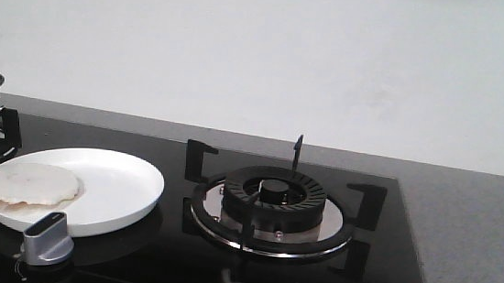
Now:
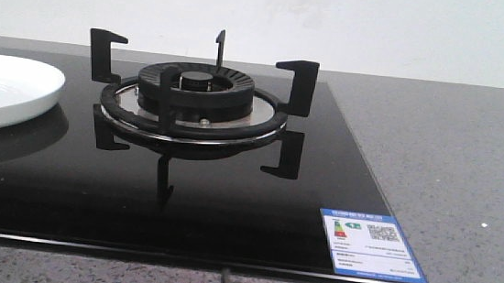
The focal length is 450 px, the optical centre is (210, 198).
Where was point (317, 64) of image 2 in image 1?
[385, 188]
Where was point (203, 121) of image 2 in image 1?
[278, 233]
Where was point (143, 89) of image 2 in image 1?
[227, 195]
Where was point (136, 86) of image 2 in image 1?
[221, 185]
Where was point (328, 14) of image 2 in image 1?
[404, 109]
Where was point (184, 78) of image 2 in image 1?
[263, 188]
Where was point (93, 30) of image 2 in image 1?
[190, 141]
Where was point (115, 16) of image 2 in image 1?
[205, 100]
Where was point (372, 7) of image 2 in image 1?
[449, 106]
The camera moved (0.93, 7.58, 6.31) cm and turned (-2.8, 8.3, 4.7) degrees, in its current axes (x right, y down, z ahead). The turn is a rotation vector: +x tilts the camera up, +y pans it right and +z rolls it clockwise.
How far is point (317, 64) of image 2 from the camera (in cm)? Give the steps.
In image 1: (385, 188)
Lens distortion: small
Corrected for the turn = (385, 188) rotated by (2.8, -8.3, -4.7) degrees = (312, 156)
Parallax in y = 156 − 64 = 92 px
Pixels from centre = 156 − 198 = -42 px
Depth = (focal length × move down − pixels from centre × move ahead) / parallax = (450 × 7.58 − (-42) × 6.31) / 92 = (3411 − (-265.02)) / 92 = 3676.02 / 92 = 40.0 cm
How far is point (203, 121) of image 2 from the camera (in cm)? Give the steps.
In image 1: (278, 233)
Lens distortion: small
Corrected for the turn = (278, 233) rotated by (2.8, -8.3, -4.7) degrees = (214, 208)
Parallax in y = 208 − 121 = 87 px
Pixels from centre = 208 − 198 = 10 px
Depth = (focal length × move down − pixels from centre × move ahead) / parallax = (450 × 7.58 − 10 × 6.31) / 87 = (3411 − 63.1) / 87 = 3347.9 / 87 = 38.5 cm
